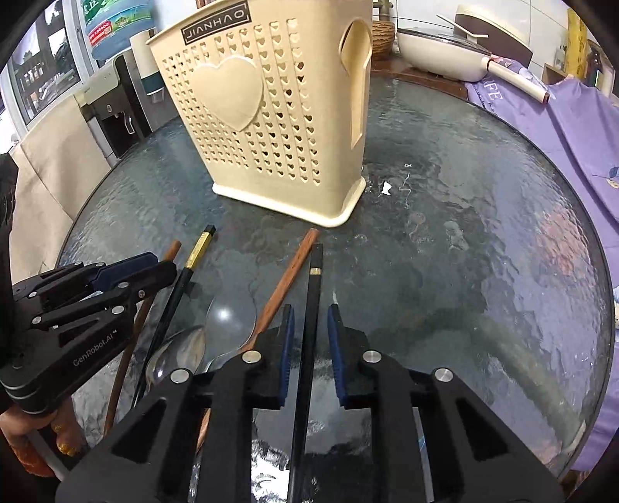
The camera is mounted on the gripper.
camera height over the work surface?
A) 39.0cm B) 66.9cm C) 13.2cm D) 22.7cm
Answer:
C
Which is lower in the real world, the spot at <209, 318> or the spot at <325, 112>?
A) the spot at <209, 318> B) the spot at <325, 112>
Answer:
A
